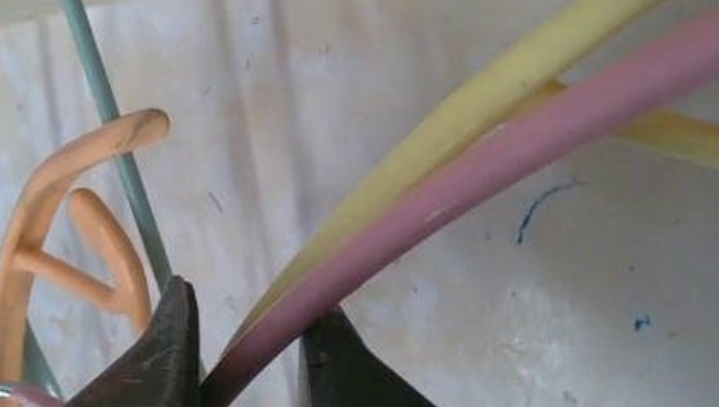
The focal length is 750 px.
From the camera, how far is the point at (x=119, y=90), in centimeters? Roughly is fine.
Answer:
24cm
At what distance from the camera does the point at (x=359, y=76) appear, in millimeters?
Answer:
172mm
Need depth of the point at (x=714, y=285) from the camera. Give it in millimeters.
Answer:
131mm
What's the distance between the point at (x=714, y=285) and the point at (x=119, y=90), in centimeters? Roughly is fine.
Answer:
19cm
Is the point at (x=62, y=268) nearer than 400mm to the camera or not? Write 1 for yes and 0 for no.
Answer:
1
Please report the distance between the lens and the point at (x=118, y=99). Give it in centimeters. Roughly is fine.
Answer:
24cm
